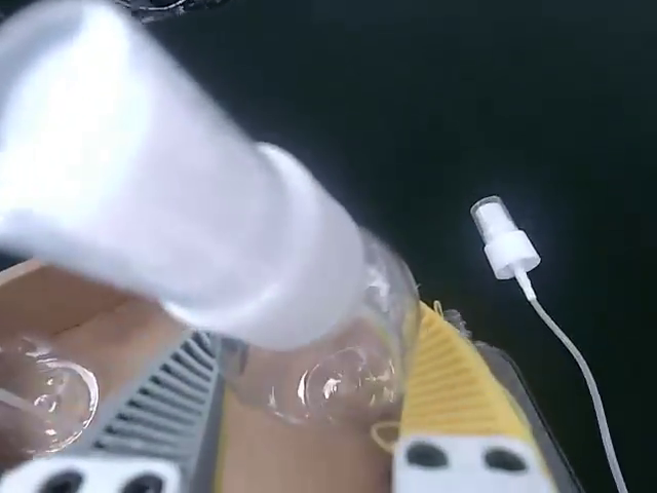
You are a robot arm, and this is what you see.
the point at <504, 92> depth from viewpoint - 334mm.
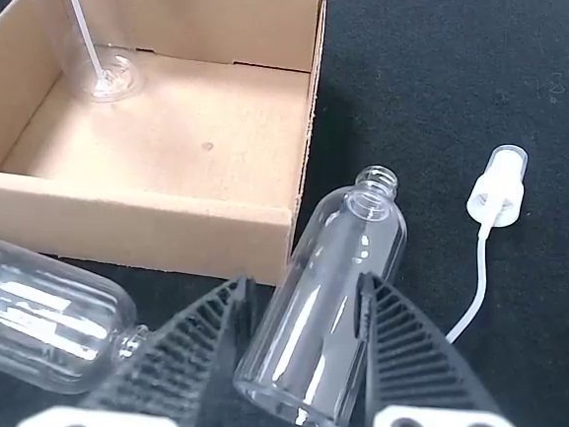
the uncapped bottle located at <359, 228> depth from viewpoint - 177mm.
